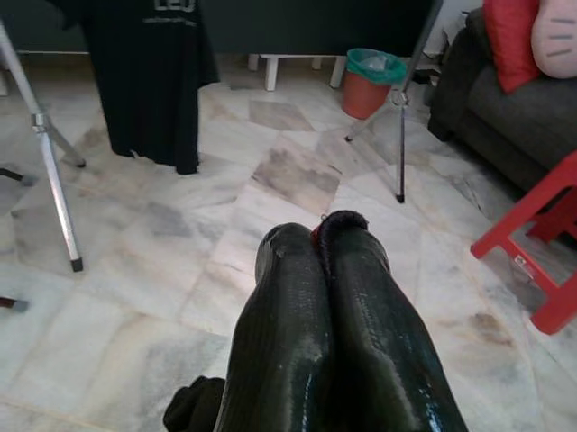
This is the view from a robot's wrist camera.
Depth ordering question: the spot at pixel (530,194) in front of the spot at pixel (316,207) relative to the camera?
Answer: Yes.
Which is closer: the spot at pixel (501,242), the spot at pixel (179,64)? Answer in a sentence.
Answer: Weighing the spot at pixel (501,242) against the spot at pixel (179,64) for camera distance, the nearer is the spot at pixel (179,64).
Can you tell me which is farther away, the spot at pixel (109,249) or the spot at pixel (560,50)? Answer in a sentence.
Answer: Out of the spot at pixel (109,249) and the spot at pixel (560,50), the one further from the camera is the spot at pixel (560,50).
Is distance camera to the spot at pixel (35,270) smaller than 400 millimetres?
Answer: No.
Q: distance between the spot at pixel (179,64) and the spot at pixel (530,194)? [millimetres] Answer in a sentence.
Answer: In the real scene, the spot at pixel (179,64) and the spot at pixel (530,194) are separated by 997 millimetres, point to point.
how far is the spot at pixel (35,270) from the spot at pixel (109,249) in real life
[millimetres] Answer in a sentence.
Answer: The segment joining the spot at pixel (109,249) and the spot at pixel (35,270) has a length of 177 millimetres.
